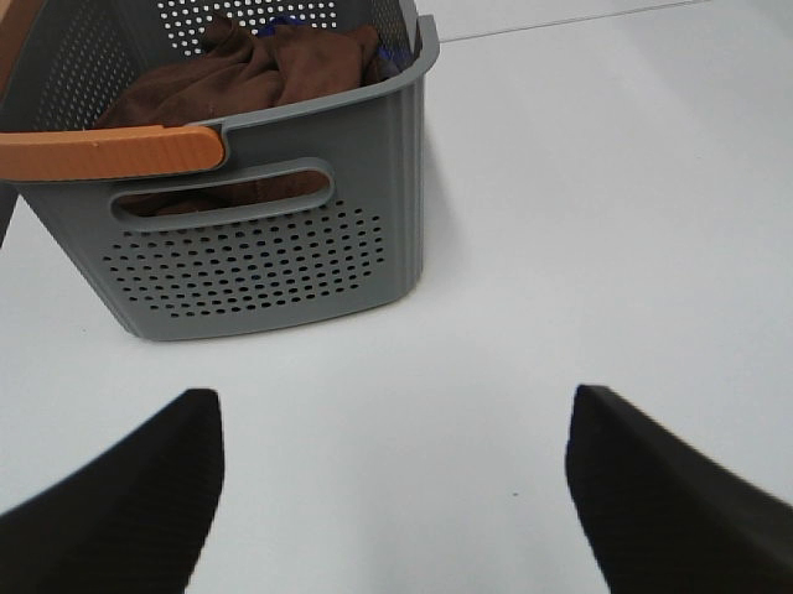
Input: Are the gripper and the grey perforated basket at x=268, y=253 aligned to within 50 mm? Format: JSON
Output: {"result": false}
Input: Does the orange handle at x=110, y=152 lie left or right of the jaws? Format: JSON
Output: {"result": "left"}
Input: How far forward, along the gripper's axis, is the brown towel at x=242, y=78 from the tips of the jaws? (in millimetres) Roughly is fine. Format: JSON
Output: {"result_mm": 411}
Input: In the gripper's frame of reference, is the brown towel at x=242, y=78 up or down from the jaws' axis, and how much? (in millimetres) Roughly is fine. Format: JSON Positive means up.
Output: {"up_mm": 41}
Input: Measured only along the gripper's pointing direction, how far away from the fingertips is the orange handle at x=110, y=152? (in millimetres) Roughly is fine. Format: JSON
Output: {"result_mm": 205}
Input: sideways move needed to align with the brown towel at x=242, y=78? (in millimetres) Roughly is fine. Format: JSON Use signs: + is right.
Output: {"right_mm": -115}
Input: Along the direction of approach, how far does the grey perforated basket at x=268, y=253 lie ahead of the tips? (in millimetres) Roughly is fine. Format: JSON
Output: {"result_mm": 261}
